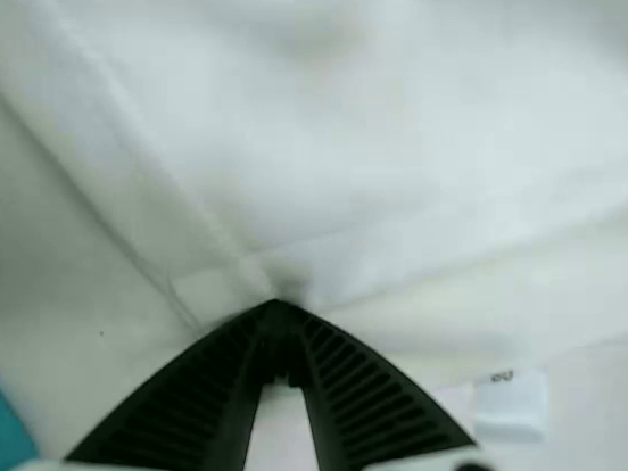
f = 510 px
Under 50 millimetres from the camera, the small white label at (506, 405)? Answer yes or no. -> No.
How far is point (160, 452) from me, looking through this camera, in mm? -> 81 millimetres.
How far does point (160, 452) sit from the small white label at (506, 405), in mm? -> 91 millimetres.
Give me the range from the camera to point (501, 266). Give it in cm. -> 11.9 centimetres.
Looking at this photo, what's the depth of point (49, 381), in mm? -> 123 millimetres.
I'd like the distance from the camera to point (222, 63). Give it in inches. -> 3.9 inches.
